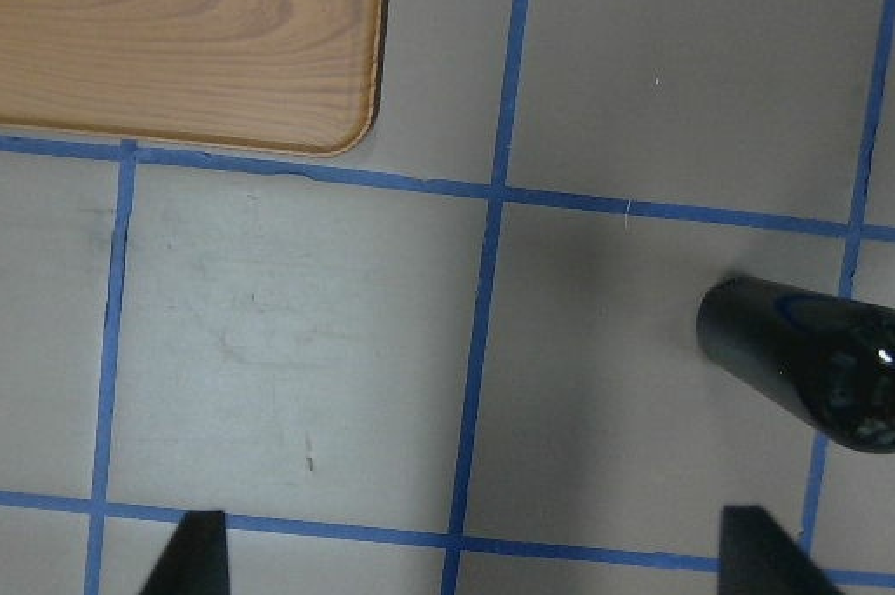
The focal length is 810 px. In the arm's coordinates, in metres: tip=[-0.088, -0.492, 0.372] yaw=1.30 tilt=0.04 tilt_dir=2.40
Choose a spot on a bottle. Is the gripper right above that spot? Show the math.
Bottle: at (859, 369)
Spot straight below the gripper: (414, 285)
Error right in the picture ≈ 0.203 m
Error up in the picture ≈ -0.020 m
Picture right, in the arm's axes = (cos(yaw), sin(yaw)) = (cos(1.30), sin(1.30)) = (0.267, 0.964)
Picture up, in the arm's axes = (-sin(yaw), cos(yaw)) = (-0.964, 0.267)
Move = error right × picture right + error up × picture up = 0.203 × (0.267, 0.964) + (-0.020) × (-0.964, 0.267) = (0.073, 0.190) m
Target = tip + move = (-0.088, -0.492) + (0.073, 0.190) = (-0.015, -0.302) m
Length of the move = √(0.073² + 0.190²) = 0.204 m
Lined up (within 0.02 m)? 0.204 ≥ 0.02, so no
